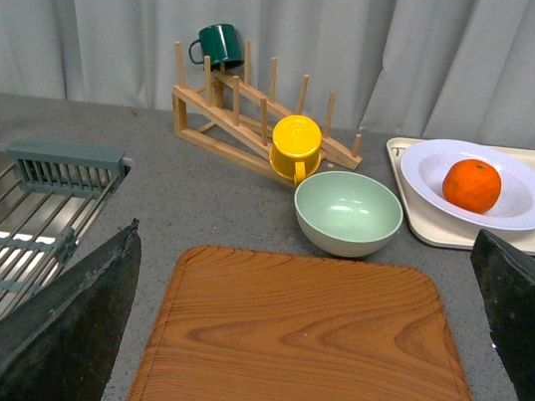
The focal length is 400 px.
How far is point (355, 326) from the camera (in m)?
0.415
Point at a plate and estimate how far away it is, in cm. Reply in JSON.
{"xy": [526, 206], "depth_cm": 59.6}
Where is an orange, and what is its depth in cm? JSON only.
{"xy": [471, 186], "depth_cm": 55.2}
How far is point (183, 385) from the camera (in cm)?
35.4
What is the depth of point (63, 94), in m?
0.844
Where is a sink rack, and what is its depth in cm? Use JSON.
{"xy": [28, 212], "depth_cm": 64.5}
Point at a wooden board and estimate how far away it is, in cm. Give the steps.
Pixel: (298, 331)
Edges: (154, 322), (447, 322)
Span in the image = 447 − 154 = 293 px
Real span ≈ 31.0 cm
Distance from the camera = focal length × real span / span in the image = 400 × 31.0 / 293 = 42.3 cm
